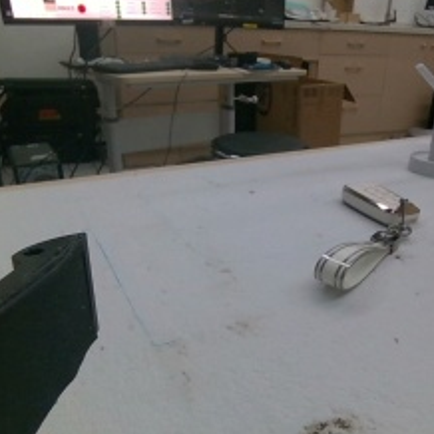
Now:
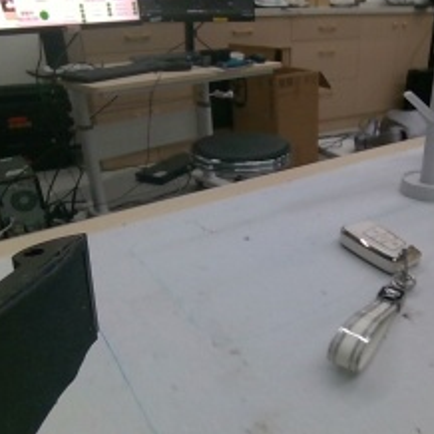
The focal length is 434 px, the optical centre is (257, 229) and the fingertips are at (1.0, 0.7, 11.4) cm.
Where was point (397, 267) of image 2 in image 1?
[394, 220]
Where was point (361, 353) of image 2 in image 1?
[344, 274]
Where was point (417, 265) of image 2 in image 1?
[415, 221]
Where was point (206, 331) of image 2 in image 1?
[200, 254]
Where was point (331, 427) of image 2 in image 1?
[310, 330]
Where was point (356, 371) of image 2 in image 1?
[340, 289]
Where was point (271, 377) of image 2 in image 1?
[258, 291]
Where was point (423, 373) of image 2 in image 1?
[408, 299]
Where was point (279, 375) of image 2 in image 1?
[266, 290]
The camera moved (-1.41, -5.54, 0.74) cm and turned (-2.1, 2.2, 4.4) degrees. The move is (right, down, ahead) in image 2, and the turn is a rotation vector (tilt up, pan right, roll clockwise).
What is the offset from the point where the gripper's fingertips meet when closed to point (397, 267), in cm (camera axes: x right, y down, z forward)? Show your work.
Match in image 1: (394, 220)
Lens distortion: small
With the camera's turn undone = (394, 220) rotated by (2.1, -2.2, -4.4) degrees = (374, 195)
Parallax in y = 195 − 267 = -72 px
Pixels from centre = 195 − 229 = -34 px
Depth = (focal length × move down − pixels from centre × move ahead) ÷ parallax = (434 × (-5.54) − (-34) × 0.74) ÷ (-72) = (-2404.36 − (-25.16)) ÷ (-72) = -2379.2 ÷ (-72) = 33.0 cm
Right of the camera = (x − centre x) × depth ÷ focal length = (397 − 257) × 33.0 ÷ 434 = 10.6 cm
Down from the camera = (y − centre y) × depth ÷ focal length = (267 − 229) × 33.0 ÷ 434 = 2.9 cm
Offset = (right, down, depth) − fingertips = (10.6, 2.9, 33.0) − (1.0, 0.7, 11.4) = (9.6, 2.2, 21.6) cm
Is that point where the fingertips would close? no
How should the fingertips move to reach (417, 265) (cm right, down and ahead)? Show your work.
Match in image 1: (415, 221)
Lens distortion: small
With the camera's turn undone = (415, 221) rotated by (2.1, -2.2, -4.4) degrees = (395, 194)
Parallax in y = 194 − 265 = -71 px
Pixels from centre = 194 − 229 = -35 px
Depth = (focal length × move down − pixels from centre × move ahead) ÷ parallax = (434 × (-5.54) − (-35) × 0.74) ÷ (-71) = (-2404.36 − (-25.9)) ÷ (-71) = -2378.46 ÷ (-71) = 33.5 cm
Right of the camera = (x − centre x) × depth ÷ focal length = (417 − 257) × 33.5 ÷ 434 = 12.4 cm
Down from the camera = (y − centre y) × depth ÷ focal length = (265 − 229) × 33.5 ÷ 434 = 2.8 cm
Offset = (right, down, depth) − fingertips = (12.4, 2.8, 33.5) − (1.0, 0.7, 11.4) = (11.4, 2.1, 22.1) cm
Is that point where the fingertips would close? no
